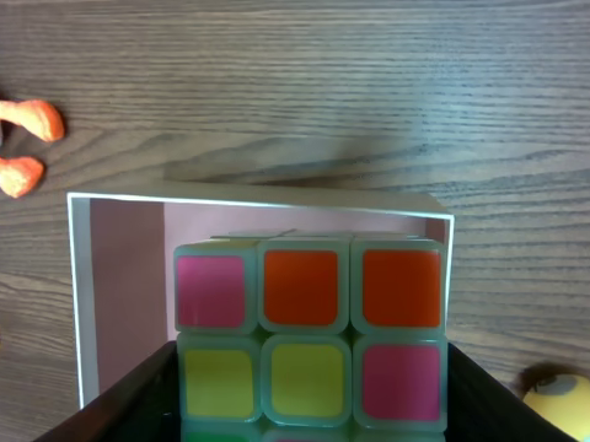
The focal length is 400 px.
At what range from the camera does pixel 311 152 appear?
26.9 centimetres

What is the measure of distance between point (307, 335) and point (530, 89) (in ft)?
0.764

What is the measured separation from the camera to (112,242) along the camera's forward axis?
0.777ft

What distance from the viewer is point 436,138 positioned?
9.87 inches

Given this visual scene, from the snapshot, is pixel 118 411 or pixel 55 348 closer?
pixel 118 411

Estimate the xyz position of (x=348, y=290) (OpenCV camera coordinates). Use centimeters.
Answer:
(1.1, 1.4, 7.8)

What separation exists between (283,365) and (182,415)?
0.080 ft

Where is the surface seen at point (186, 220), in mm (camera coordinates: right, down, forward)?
(-80, 0, 296)

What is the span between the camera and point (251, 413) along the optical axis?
81 mm

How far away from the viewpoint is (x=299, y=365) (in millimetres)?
79

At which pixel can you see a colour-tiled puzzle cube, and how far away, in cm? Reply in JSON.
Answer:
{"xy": [309, 332], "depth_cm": 7.9}

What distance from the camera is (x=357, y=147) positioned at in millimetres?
262

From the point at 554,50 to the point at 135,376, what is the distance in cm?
27.3

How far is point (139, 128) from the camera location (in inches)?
11.57

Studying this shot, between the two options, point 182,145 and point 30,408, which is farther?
point 30,408

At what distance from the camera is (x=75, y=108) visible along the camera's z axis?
0.993 ft

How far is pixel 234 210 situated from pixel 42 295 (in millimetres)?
187
